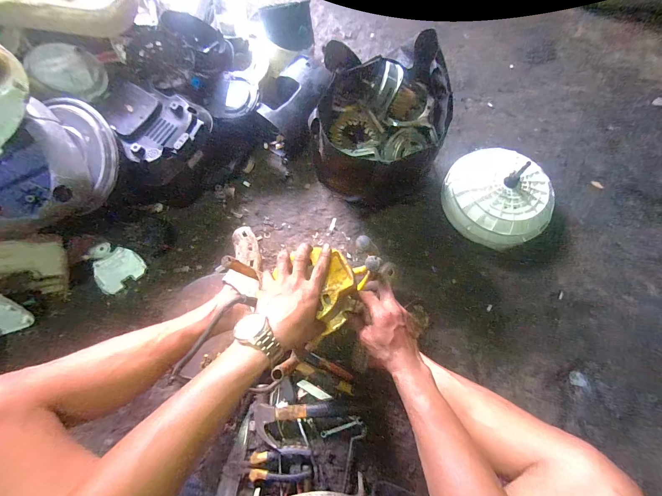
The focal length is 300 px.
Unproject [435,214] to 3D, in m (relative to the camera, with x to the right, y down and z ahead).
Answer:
(0.307, -0.098, 0.879)

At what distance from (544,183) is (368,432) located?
777mm

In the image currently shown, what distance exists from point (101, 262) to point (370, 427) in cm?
78.6

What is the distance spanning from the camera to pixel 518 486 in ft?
1.40

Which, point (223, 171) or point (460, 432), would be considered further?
point (223, 171)

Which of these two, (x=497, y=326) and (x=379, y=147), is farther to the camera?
(x=497, y=326)

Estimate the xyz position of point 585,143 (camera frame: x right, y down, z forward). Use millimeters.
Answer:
(828, -341, 978)

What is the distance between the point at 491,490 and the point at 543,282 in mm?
680

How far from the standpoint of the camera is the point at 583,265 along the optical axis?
81.4 cm

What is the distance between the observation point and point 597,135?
3.229ft

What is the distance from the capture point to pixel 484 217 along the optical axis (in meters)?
0.79

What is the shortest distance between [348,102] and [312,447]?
791 millimetres

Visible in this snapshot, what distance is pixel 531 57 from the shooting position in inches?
42.70

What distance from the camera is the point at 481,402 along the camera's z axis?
0.53 meters

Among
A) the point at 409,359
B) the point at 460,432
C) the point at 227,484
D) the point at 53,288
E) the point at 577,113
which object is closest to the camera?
the point at 460,432

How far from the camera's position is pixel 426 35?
2.102 ft

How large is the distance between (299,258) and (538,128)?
962 mm

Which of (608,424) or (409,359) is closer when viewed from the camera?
(409,359)

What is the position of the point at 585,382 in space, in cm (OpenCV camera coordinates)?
(61.0, 32.4, 72.0)

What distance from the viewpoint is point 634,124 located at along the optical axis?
0.99 metres

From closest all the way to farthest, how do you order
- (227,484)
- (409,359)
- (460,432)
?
(460,432) < (409,359) < (227,484)

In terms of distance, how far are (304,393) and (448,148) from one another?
33.76 inches

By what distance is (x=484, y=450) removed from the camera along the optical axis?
1.557 feet
